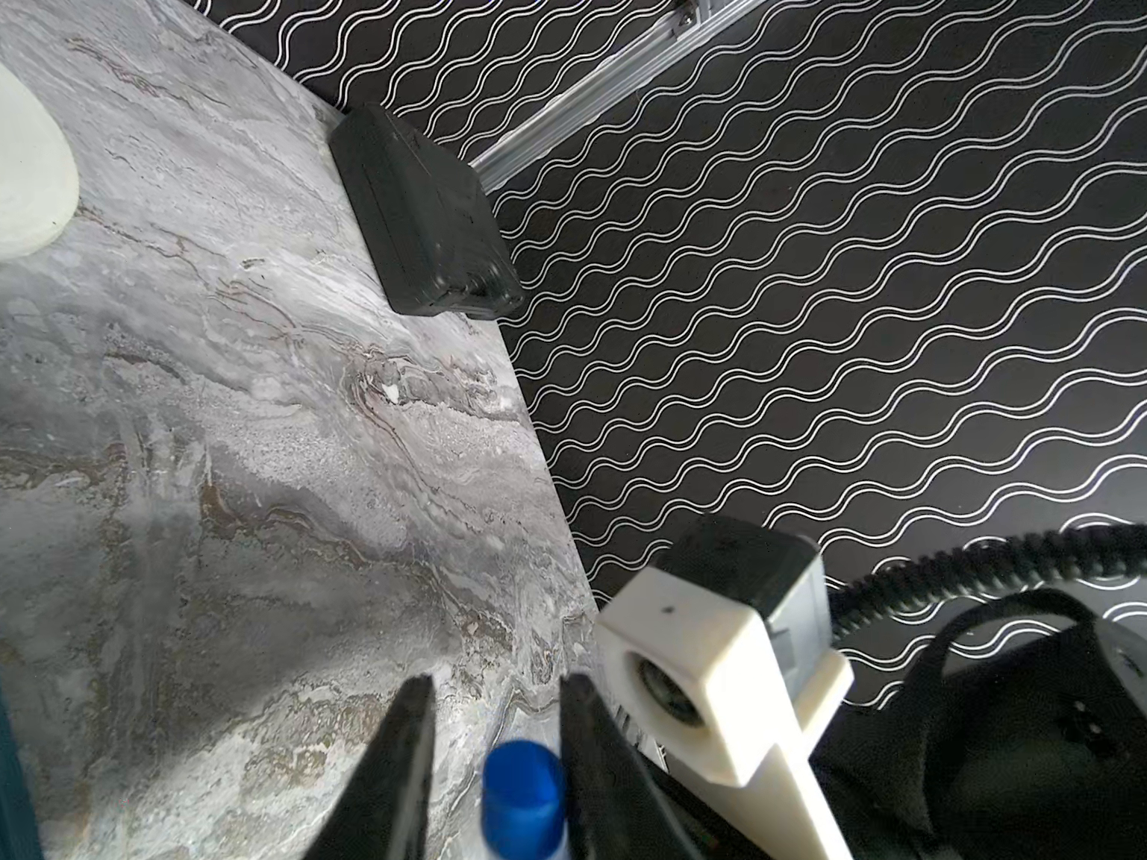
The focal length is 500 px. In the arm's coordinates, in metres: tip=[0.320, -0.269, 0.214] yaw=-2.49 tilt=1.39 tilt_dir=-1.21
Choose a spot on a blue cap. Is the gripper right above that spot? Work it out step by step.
Blue cap: pixel (524, 798)
Spot straight below the gripper: (14, 811)
Error right in the image ≈ -0.008 m (as if seen from straight overhead; perspective puts the point's pixel right of the landing spot)
Error up in the image ≈ -0.015 m (as if seen from straight overhead; perspective puts the point's pixel above the landing spot)
Image right, in the arm's axes = (cos(yaw), sin(yaw)) = (cos(-2.49), sin(-2.49)) = (-0.795, -0.606)
Image up, in the arm's axes = (-sin(yaw), cos(yaw)) = (0.606, -0.795)
Move = error right × image right + error up × image up = -0.008 × (-0.795, -0.606) + (-0.015) × (0.606, -0.795) = (-0.003, 0.017) m
Goal = tip + move = (0.320, -0.269) + (-0.003, 0.017) = (0.317, -0.252) m
Distance to move = √((-0.003)² + 0.017²) = 0.017 m
Lined up (within 0.02 m)? 0.017 < 0.02, so yes
